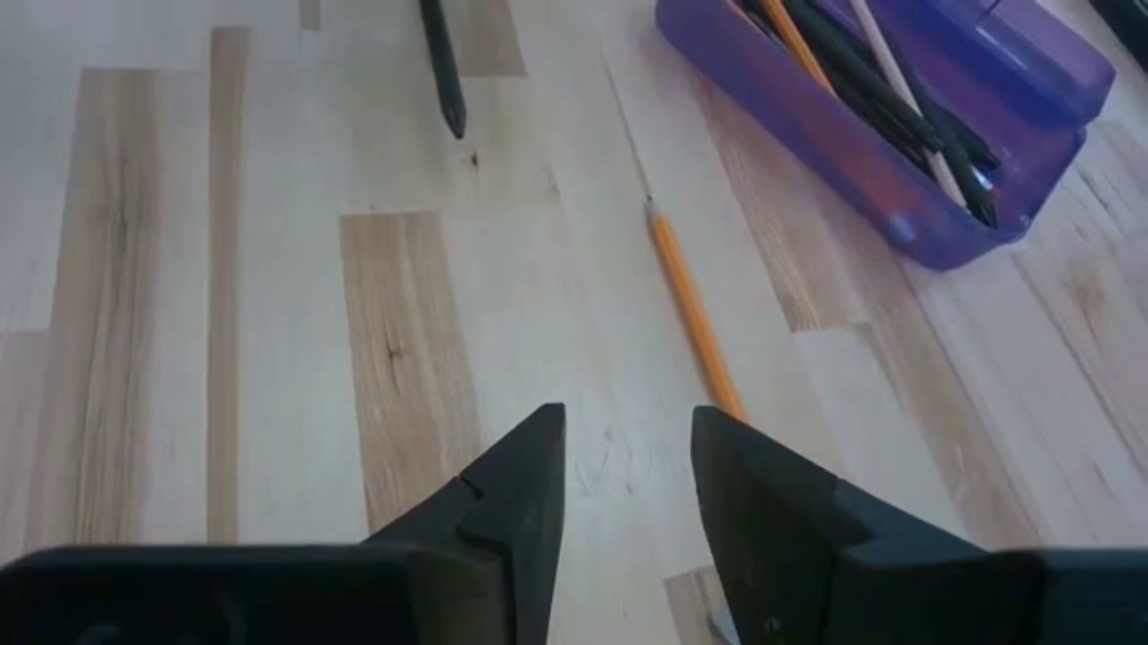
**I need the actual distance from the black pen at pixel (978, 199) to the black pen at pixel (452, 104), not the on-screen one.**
approx. 0.262 metres

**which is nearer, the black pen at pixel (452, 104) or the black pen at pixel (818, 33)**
the black pen at pixel (452, 104)

